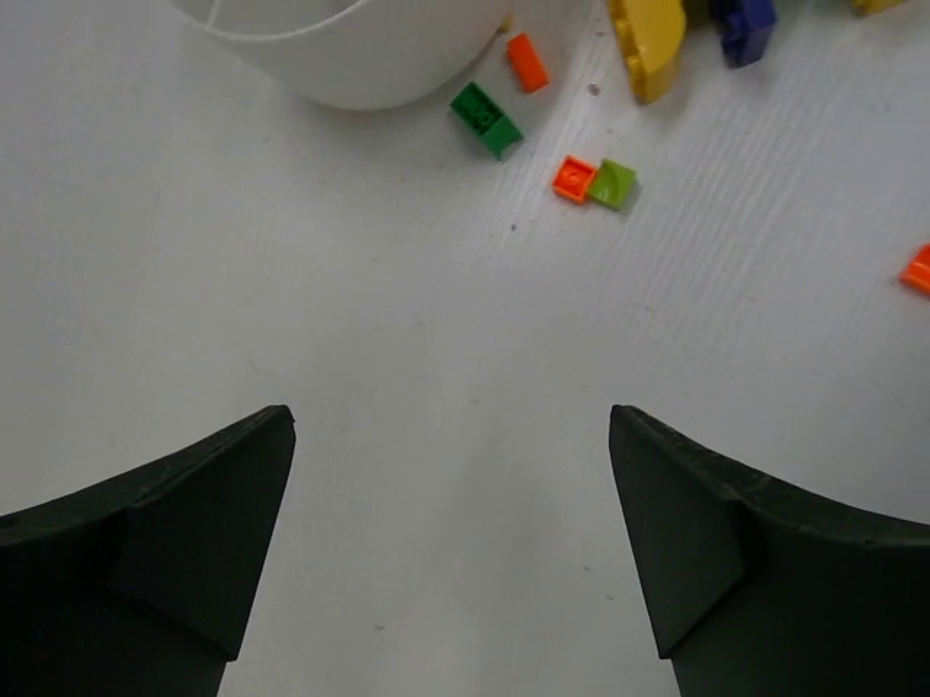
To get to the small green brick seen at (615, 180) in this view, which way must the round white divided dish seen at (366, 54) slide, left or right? right
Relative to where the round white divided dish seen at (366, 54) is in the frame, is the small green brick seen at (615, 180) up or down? down
